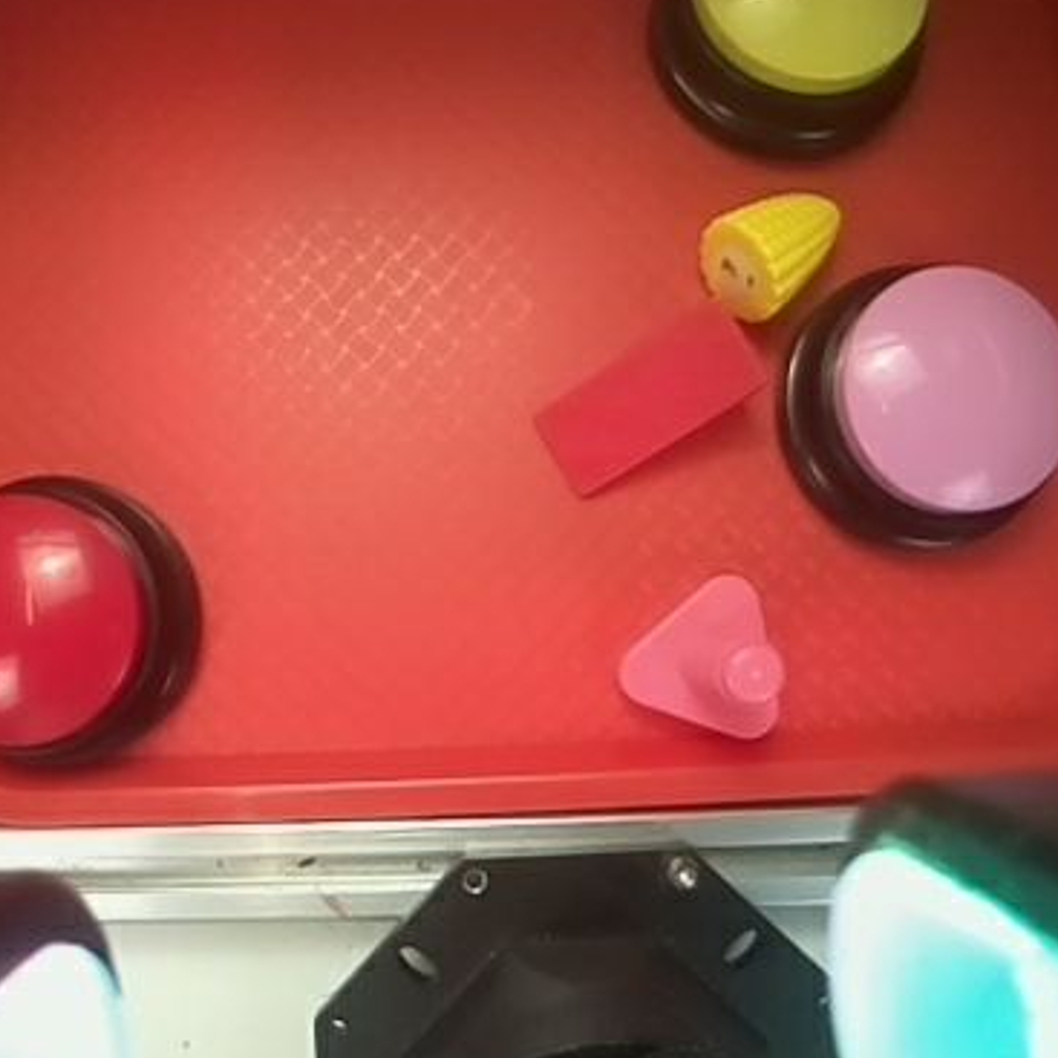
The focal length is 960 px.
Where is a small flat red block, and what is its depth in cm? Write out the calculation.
Pixel: (650, 405)
Edges: (554, 459), (743, 338)
Span in pixels = √((743 − 554)² + (459 − 338)²) = 224 px
Physical span ≈ 6.7 cm
Distance = focal length × physical span / span in pixels = 960 × 6.7 / 224 = 28.7 cm
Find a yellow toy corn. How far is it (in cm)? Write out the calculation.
Pixel: (768, 252)
Edges: (716, 297), (816, 197)
Span in pixels = √((816 − 716)² + (297 − 197)²) = 141 px
Physical span ≈ 4.2 cm
Distance = focal length × physical span / span in pixels = 960 × 4.2 / 141 = 28.6 cm
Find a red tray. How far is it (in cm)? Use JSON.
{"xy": [278, 206], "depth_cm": 30.6}
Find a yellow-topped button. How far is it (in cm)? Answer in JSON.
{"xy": [802, 4], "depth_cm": 27.8}
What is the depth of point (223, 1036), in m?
0.287
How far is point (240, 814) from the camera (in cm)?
28.4
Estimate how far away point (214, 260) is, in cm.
30.5
